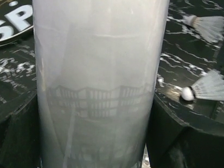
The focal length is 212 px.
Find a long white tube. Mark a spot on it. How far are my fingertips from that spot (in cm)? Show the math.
Where the fingertips would meet: pixel (94, 87), depth ≈ 14.9 cm
Long white tube: pixel (101, 58), depth ≈ 8.2 cm
Forward = object depth - fingertip depth = 8.2 - 14.9 = -6.7 cm
Right of the fingertips ≈ 0.4 cm
Down from the fingertips ≈ -2.0 cm
Total distance = sqrt(forward^2 + right^2 + down^2) = sqrt((-6.7)^2 + 0.4^2 + (-2.0)^2) = 7.0 cm
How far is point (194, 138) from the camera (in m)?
0.070
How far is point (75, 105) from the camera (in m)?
0.089
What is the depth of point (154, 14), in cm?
8.6
